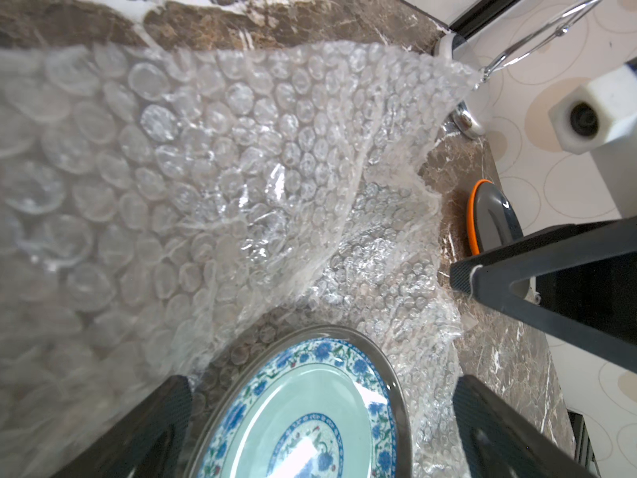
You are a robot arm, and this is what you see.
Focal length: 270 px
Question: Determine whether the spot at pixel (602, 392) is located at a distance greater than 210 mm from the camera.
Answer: Yes.

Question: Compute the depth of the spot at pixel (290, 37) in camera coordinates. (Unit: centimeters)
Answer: Around 21.1 cm.

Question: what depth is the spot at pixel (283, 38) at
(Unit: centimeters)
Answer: Around 20.6 cm.

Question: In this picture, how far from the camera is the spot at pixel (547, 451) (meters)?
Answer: Around 0.062 m.

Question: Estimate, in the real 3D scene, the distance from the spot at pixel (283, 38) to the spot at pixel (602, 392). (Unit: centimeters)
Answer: Around 73.9 cm.

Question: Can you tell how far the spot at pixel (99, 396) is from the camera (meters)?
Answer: Around 0.109 m.

